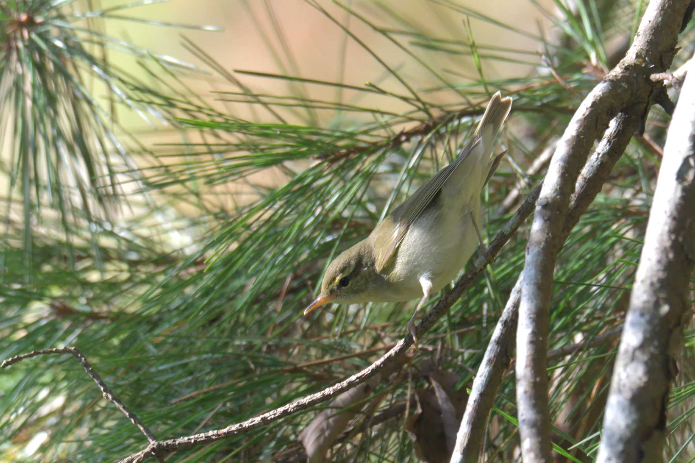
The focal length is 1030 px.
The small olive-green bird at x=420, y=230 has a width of 36 mm.
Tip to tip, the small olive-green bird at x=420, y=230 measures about 122 mm.
